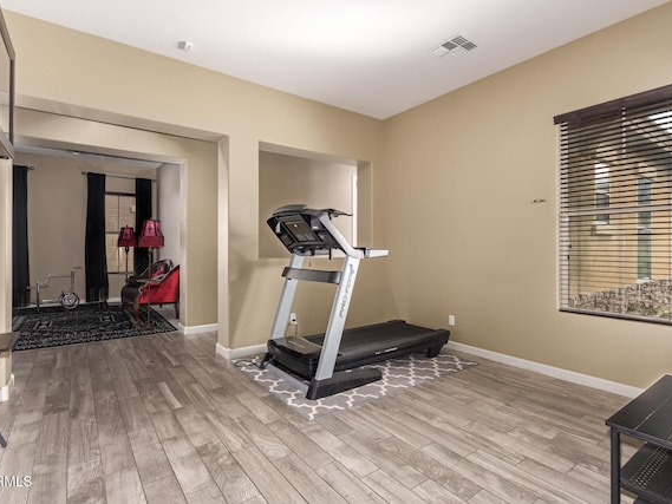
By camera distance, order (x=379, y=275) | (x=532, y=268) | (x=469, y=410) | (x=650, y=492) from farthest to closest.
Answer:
(x=379, y=275) > (x=532, y=268) > (x=469, y=410) > (x=650, y=492)

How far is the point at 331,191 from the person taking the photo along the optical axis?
6.45 metres

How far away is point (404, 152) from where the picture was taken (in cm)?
487

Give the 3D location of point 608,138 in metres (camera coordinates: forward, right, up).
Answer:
(3.13, 2.27, 0.94)

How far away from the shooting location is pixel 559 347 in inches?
134

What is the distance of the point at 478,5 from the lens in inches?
109

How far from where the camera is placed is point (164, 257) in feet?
24.5

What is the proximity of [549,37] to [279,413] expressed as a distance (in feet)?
12.4

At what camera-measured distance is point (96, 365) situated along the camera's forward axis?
3.64m

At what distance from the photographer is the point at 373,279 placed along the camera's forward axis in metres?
5.18

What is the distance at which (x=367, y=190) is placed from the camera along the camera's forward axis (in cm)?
525

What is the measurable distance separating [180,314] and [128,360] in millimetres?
1649

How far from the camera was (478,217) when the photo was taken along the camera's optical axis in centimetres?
401

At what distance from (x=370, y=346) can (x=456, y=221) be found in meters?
1.77

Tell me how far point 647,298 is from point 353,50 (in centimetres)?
322

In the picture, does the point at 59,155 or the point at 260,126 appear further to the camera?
the point at 59,155

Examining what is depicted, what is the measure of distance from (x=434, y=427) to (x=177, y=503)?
159 cm

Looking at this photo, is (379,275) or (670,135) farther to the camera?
(379,275)

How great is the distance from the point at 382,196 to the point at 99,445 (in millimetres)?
4134

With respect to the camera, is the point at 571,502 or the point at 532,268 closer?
the point at 571,502

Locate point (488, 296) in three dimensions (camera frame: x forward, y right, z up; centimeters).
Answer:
(393, 160, -47)

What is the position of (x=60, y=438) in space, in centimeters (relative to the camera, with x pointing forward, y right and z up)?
(225, -172, -116)

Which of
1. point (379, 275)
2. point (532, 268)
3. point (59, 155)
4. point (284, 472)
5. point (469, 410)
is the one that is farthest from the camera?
point (59, 155)
